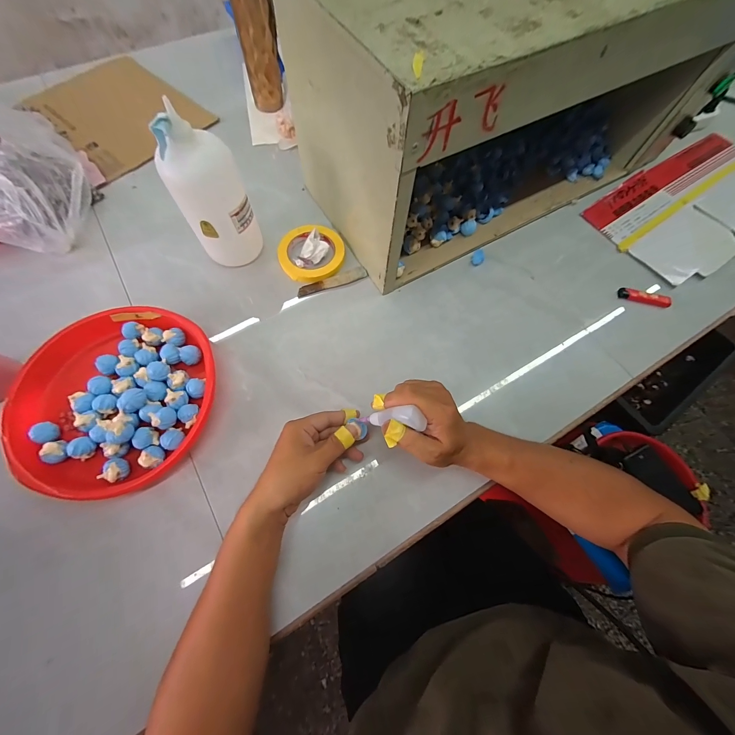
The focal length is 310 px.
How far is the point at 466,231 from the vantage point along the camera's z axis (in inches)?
21.11

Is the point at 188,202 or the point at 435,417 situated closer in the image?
the point at 435,417

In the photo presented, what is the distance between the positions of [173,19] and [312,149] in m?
1.68

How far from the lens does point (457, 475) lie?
0.40 meters

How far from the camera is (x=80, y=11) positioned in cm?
127.3

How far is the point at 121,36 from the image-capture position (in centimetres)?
136.7

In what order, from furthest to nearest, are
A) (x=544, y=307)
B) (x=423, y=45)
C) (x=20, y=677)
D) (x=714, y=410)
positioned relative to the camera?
(x=714, y=410) > (x=544, y=307) > (x=20, y=677) > (x=423, y=45)

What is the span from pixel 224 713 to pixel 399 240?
0.51 metres

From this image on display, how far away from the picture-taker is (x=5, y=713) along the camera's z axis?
0.31 meters

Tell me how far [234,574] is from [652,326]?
66.6 cm

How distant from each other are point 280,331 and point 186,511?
0.27 meters

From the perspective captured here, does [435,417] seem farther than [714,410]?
No

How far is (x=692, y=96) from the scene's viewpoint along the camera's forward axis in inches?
19.89

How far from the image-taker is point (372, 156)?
34.7cm

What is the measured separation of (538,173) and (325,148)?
0.42m

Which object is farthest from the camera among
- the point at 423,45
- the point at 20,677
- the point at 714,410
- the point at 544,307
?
the point at 714,410

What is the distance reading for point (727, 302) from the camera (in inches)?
20.16

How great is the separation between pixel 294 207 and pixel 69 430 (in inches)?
18.98

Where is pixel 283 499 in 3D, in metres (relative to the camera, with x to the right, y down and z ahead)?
(-0.087, 0.136, 0.322)

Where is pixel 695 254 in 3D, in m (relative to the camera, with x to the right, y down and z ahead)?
(0.556, -0.192, 0.531)

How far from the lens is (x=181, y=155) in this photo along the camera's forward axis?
37.8cm

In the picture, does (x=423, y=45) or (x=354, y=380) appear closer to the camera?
(x=423, y=45)

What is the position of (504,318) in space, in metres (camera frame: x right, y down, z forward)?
(0.225, -0.081, 0.514)
